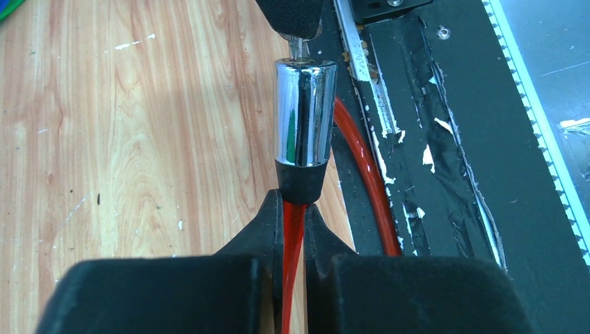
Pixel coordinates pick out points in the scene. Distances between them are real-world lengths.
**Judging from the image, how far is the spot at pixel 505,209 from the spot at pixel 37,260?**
Best guess: 0.386 m.

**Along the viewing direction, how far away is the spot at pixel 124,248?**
Its depth is about 0.252 m.

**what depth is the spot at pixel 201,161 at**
The spot at pixel 201,161 sits about 0.259 m away.

